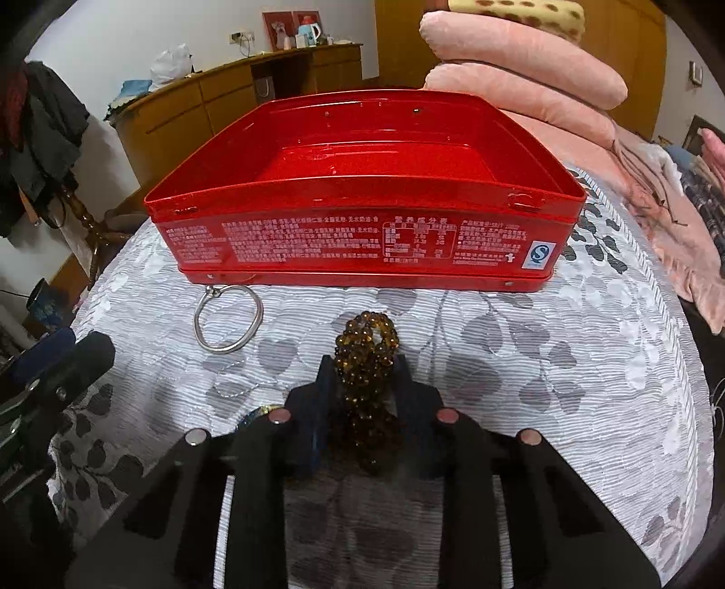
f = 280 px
In this picture, how far from the camera is the point at (176, 393)?
Answer: ~11.8 centimeters
Please report the distance between the lens and the point at (474, 449).
Answer: ~6.2 centimeters
Check: the point at (340, 212) nearer than 6 centimeters to camera?
Answer: no
If I drew a straight line from the point at (474, 449) to the point at (406, 63), how long would it be?
Answer: ~403.9 centimeters
